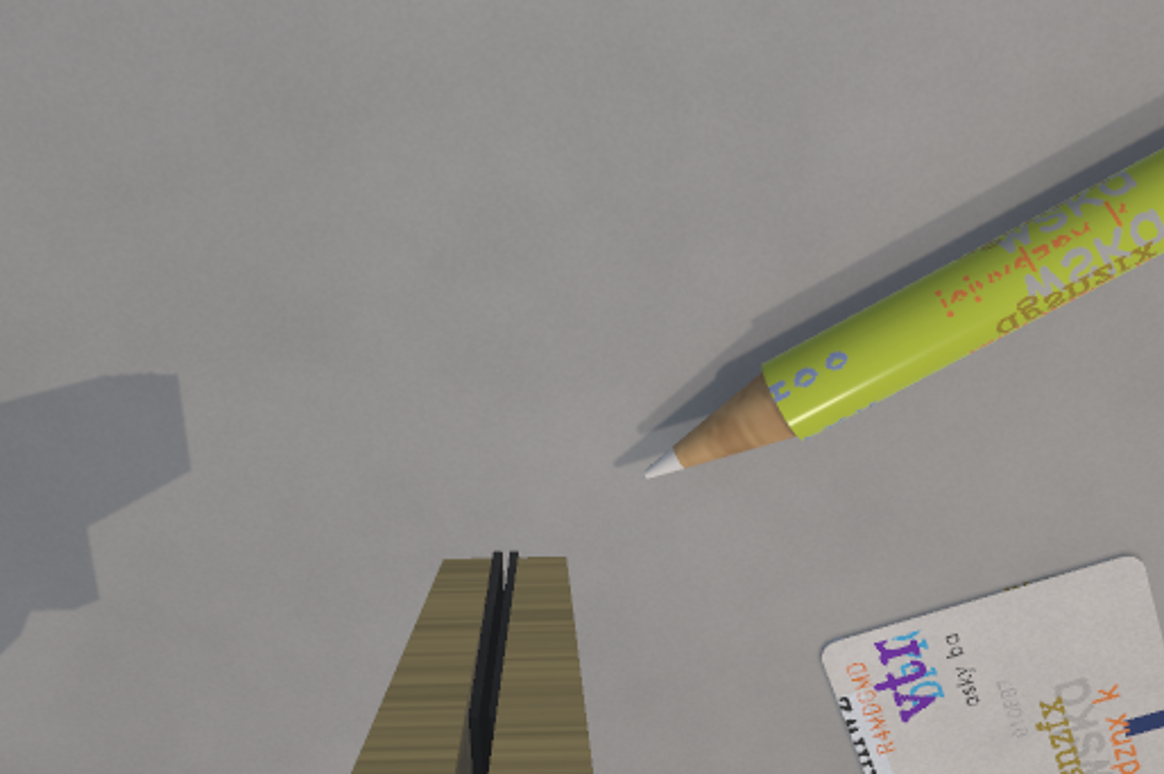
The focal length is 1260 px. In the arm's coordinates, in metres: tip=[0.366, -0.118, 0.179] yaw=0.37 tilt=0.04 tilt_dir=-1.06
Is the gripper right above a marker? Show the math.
Marker: at (1020, 277)
Spot straight below the gripper: (549, 250)
Offset right in the picture ≈ 0.063 m
Offset up in the picture ≈ 0.000 m
Picture right, in the arm's axes = (cos(yaw), sin(yaw)) = (cos(0.37), sin(0.37)) = (0.932, 0.362)
Picture up, in the arm's axes = (-sin(yaw), cos(yaw)) = (-0.362, 0.932)
Move = offset right × picture right + offset up × picture up = 0.063 × (0.932, 0.362) + 0.000 × (-0.362, 0.932) = (0.059, 0.023) m
Target = tip + move = (0.366, -0.118) + (0.059, 0.023) = (0.425, -0.095) m
Distance to move = √(0.059² + 0.023²) = 0.063 m
Lined up (within 0.02 m)? 0.063 ≥ 0.02, so no
